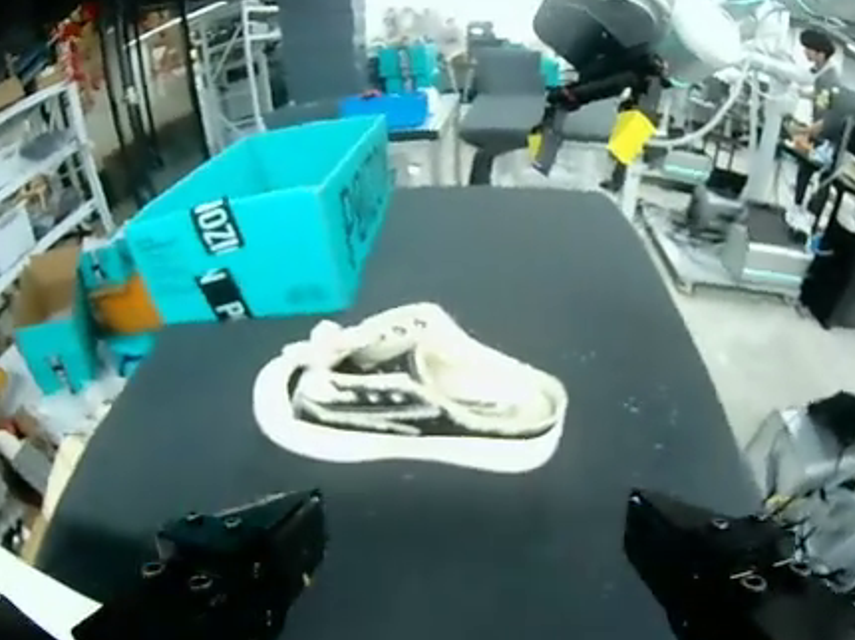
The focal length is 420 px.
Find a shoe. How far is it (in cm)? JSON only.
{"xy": [402, 384], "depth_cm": 26.3}
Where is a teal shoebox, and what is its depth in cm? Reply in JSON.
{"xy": [269, 229], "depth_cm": 39.4}
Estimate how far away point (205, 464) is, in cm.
31.9
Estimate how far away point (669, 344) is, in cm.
43.1
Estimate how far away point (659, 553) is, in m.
0.083
